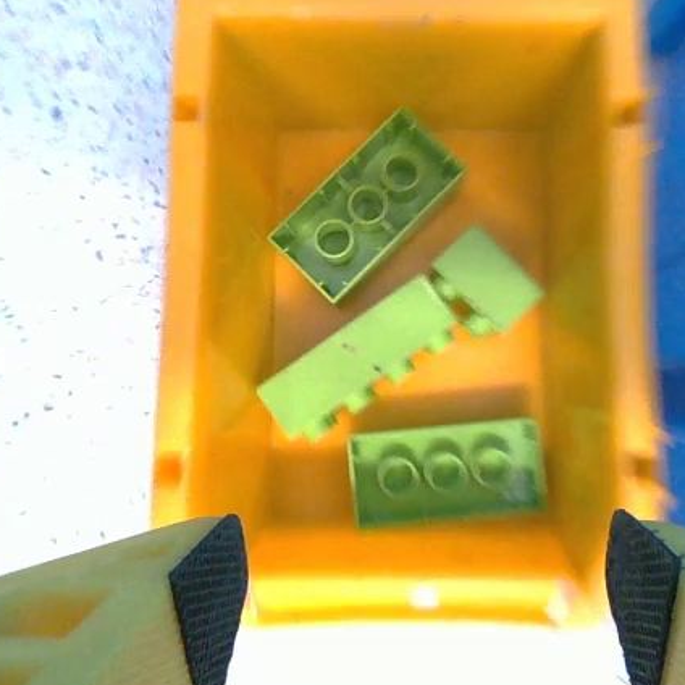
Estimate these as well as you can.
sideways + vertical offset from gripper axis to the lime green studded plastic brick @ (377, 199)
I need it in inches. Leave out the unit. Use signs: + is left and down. [+0.7, -0.5]
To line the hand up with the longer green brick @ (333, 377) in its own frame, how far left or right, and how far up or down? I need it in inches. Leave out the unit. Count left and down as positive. [+1.1, +1.2]
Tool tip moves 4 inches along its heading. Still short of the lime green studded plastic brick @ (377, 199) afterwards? Yes
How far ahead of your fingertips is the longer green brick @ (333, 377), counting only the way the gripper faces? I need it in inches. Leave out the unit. 3.8
